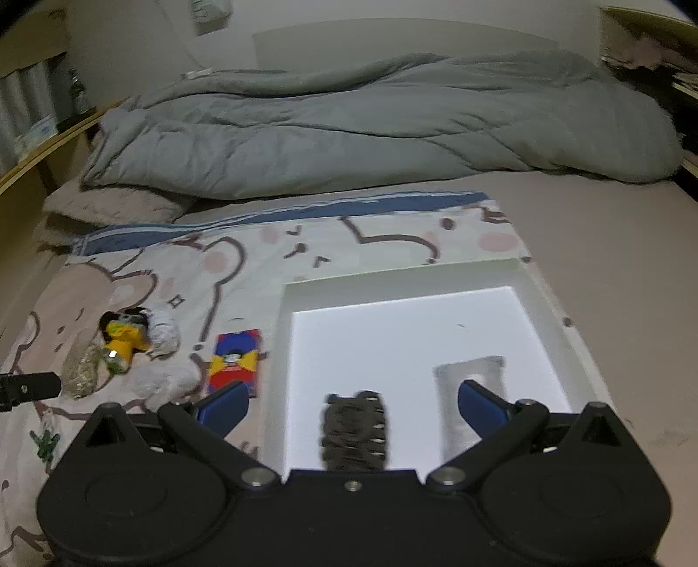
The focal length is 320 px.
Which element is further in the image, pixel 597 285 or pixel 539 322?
pixel 597 285

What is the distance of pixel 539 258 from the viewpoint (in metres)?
0.482

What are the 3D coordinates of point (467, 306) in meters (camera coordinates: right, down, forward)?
(0.145, 0.006, 0.408)

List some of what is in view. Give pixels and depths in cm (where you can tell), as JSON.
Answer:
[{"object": "colourful card pack", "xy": [236, 364], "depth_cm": 36.4}, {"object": "small green toy", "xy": [44, 445]}, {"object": "white shallow box", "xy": [406, 332], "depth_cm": 39.1}]

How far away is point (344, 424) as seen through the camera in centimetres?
26.7

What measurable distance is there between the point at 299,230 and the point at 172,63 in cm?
105.0

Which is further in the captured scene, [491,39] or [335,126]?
[491,39]

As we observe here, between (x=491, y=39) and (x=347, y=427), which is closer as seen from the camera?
(x=347, y=427)

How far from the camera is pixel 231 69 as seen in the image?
35.08 inches

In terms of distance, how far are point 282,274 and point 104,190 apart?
1.834ft

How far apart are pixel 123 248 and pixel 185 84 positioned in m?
0.552

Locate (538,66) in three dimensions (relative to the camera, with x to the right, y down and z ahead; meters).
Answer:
(0.597, -0.776, 0.730)

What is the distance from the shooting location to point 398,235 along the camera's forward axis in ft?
1.703

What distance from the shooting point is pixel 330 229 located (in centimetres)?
52.9

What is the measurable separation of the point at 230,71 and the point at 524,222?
3.319ft

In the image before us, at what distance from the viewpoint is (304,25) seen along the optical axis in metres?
0.814

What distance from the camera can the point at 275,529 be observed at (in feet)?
0.138

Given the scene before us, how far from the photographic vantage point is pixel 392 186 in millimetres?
682
